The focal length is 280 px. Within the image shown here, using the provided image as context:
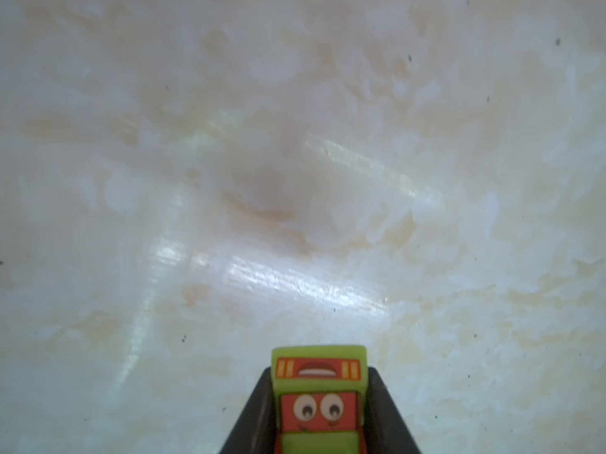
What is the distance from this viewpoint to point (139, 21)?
10.5cm

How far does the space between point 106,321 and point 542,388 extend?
0.310m

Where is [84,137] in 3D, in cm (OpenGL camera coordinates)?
(-8.8, 3.4, -11.7)

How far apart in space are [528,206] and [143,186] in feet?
0.662

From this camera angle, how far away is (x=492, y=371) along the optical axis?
0.201 metres

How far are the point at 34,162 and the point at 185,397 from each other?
0.450 feet

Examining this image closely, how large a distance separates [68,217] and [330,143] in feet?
0.391

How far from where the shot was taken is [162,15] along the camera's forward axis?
10.5 cm

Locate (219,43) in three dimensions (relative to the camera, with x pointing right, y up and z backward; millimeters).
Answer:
(-32, 68, -110)

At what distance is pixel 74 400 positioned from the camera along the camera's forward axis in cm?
16.4

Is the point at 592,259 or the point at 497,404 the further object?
the point at 497,404

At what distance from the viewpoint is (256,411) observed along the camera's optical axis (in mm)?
67

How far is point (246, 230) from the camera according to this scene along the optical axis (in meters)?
0.139

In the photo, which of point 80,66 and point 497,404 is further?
point 497,404

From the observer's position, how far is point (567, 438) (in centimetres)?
24.8

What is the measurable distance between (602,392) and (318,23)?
35.0 centimetres

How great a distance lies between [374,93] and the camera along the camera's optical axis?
0.402ft

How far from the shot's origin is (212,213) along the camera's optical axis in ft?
0.441

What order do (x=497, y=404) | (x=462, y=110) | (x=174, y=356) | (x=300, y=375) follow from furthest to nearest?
1. (x=497, y=404)
2. (x=174, y=356)
3. (x=462, y=110)
4. (x=300, y=375)

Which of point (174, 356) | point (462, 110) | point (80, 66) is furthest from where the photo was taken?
point (174, 356)

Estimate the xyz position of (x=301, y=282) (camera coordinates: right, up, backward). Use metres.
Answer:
(-0.001, -0.028, -0.154)

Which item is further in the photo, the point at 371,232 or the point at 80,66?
the point at 371,232

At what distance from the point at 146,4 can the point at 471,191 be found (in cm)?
16.5
